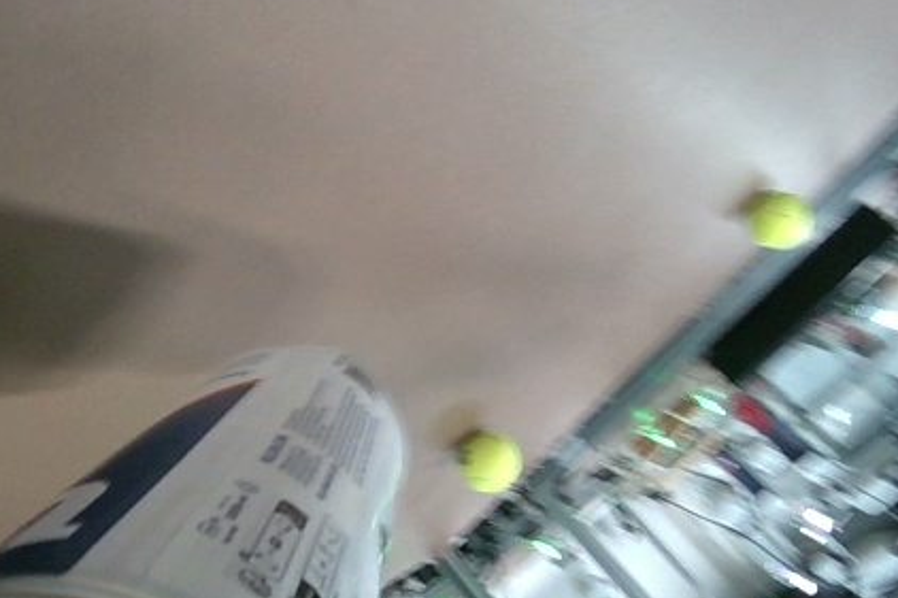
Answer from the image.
Operator: Distance of the can from the lens in cm?
Robot: About 12.2cm from the camera.
Operator: Width across the ball at (782, 216), please. Use cm.
Robot: I'd say 7.2cm.
Operator: Let me know the depth of the ball at (782, 216). Use cm.
Robot: Depth: 94.6cm.
